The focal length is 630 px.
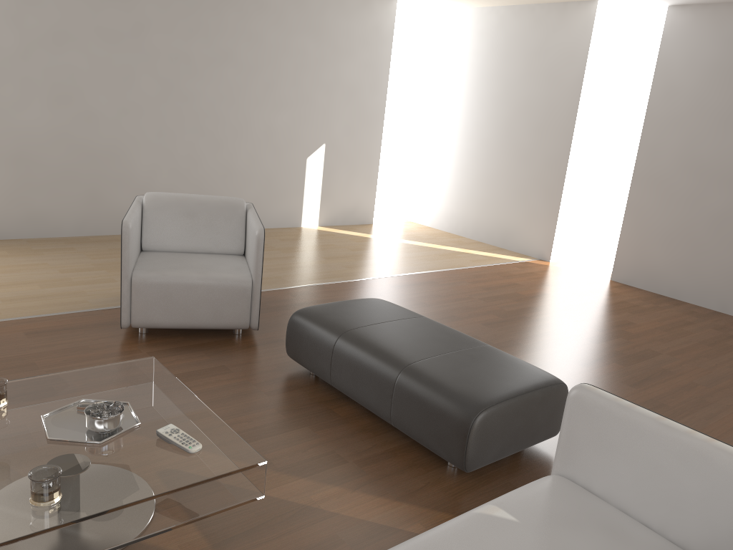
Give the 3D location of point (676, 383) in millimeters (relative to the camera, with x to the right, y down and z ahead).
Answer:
(1823, 638, 3737)

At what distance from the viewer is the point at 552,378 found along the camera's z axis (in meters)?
2.74

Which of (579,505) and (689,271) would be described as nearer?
(579,505)

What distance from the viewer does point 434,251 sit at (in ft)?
21.7

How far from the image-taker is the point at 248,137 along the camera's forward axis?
643cm

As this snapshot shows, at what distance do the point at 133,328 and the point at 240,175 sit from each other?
10.2 feet

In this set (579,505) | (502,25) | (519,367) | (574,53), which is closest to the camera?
(579,505)

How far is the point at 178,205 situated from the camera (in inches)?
157

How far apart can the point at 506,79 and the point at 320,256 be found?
9.76 ft

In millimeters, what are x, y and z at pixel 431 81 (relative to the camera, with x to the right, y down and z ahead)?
(806, -2382, 7808)

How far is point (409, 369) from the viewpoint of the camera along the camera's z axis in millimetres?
2669

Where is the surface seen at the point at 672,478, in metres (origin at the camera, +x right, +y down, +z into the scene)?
(0.79, 0.53, 1.64)

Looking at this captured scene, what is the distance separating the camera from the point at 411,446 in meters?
2.71

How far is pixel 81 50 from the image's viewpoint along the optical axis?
17.2 feet

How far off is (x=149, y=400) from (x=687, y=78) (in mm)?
5277

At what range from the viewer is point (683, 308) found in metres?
5.45

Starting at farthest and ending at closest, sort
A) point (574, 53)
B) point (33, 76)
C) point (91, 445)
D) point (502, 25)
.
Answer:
point (502, 25)
point (574, 53)
point (33, 76)
point (91, 445)

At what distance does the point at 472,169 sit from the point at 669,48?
2443 millimetres

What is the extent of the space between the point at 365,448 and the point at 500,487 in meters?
0.56

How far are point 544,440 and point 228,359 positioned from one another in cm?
165

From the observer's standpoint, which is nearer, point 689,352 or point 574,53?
point 689,352

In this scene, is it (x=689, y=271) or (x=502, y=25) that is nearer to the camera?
(x=689, y=271)

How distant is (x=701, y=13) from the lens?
5.37 meters
